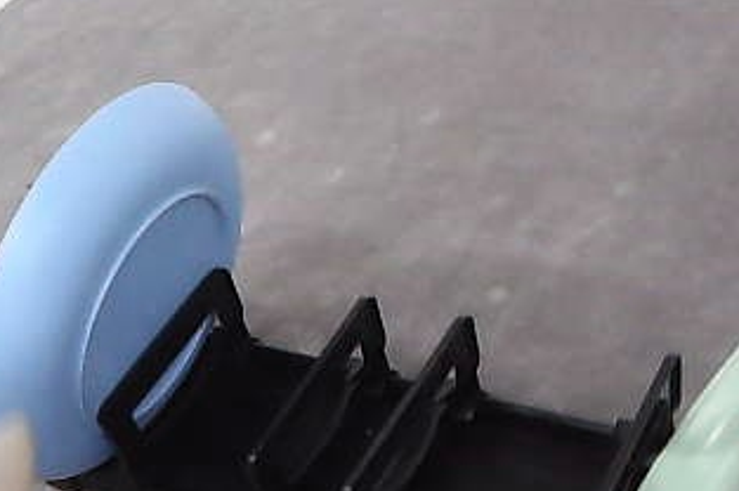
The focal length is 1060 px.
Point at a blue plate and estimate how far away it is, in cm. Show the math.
Position in the image: (131, 208)
Endpoints: (12, 412), (208, 106)
Apparent span = √((208 − 12)² + (412 − 106)²) = 363 px
Actual span ≈ 16.1 cm
Depth = focal length × actual span / apparent span = 1060 × 16.1 / 363 = 47.0 cm
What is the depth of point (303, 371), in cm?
55.4
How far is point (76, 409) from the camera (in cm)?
46.9
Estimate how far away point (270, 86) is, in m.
0.782
